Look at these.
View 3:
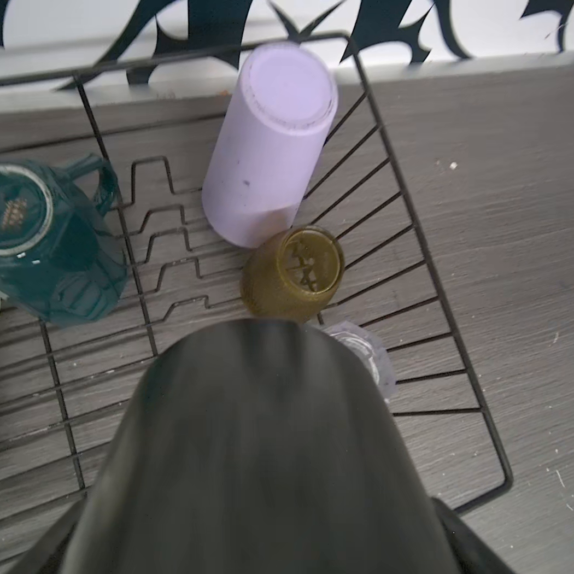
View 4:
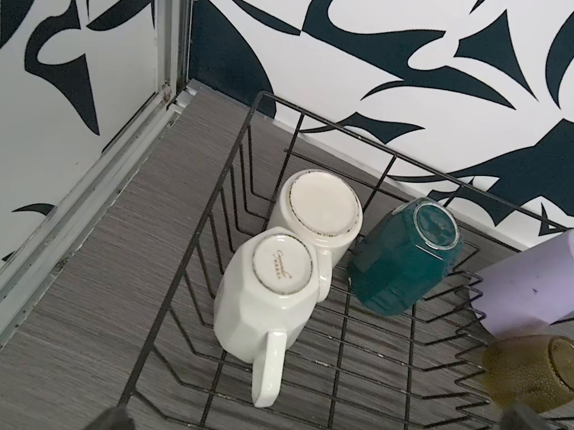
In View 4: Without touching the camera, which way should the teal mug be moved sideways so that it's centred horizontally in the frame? left
